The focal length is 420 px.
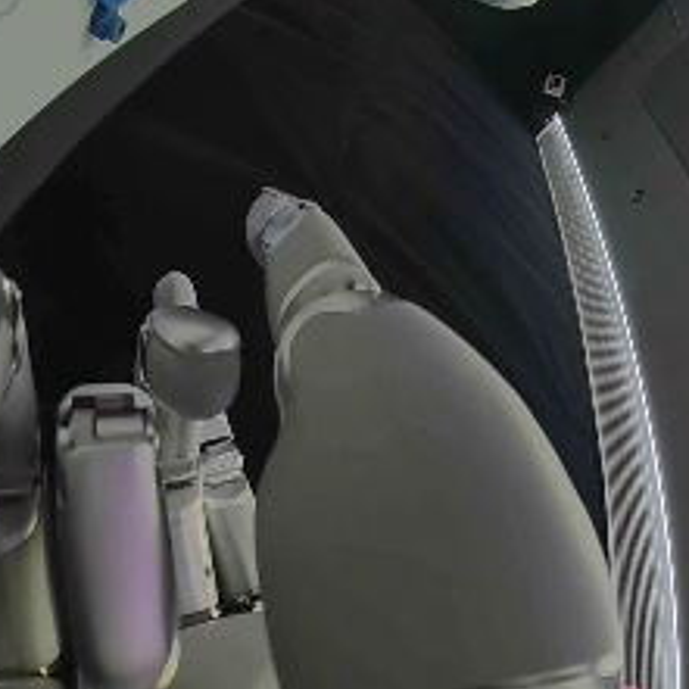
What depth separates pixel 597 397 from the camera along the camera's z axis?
151.0cm

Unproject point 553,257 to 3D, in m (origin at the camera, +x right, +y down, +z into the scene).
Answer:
(0.974, -0.325, 1.834)

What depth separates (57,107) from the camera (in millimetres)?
258

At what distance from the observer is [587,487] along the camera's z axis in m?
1.244

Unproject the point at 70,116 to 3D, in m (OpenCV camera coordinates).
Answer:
(-0.222, -0.155, 0.282)

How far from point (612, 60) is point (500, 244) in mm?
1941

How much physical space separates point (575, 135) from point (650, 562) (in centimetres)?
208.4

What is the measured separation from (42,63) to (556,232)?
2.311 meters

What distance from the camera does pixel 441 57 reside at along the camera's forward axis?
2083 millimetres

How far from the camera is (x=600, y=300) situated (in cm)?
170.0

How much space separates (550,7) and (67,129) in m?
3.007

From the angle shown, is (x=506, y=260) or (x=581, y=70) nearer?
(x=506, y=260)

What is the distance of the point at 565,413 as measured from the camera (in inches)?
51.29

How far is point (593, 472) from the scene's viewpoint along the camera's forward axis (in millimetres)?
1322

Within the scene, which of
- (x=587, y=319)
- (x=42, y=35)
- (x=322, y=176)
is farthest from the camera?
(x=587, y=319)

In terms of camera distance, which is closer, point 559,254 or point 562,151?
point 559,254

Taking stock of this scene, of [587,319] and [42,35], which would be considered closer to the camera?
[42,35]

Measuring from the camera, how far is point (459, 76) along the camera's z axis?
2.148 meters

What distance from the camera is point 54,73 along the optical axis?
0.704 ft

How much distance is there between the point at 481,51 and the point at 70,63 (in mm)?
2936

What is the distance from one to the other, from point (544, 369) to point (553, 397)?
78 mm

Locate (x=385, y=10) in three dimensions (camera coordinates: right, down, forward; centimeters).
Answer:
(23.0, -131.7, 185.3)

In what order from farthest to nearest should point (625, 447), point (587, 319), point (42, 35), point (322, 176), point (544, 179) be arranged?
1. point (544, 179)
2. point (587, 319)
3. point (625, 447)
4. point (322, 176)
5. point (42, 35)
